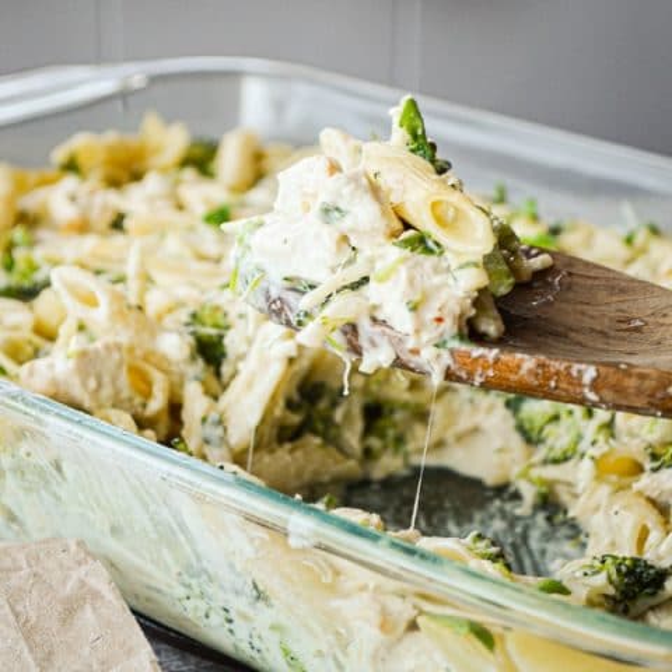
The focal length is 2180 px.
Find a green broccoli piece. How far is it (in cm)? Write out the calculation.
Position in the image: (549, 427)
Opposite edges: (506, 401), (578, 445)
Apparent size = √((578 − 506)² + (445 − 401)²) = 84 px
True size ≈ 3.0 cm
Depth = focal length × true size / apparent size = 2180 × 3.0 / 84 = 77.9 cm
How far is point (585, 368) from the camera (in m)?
0.592
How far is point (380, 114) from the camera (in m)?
0.918
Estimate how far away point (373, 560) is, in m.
0.569
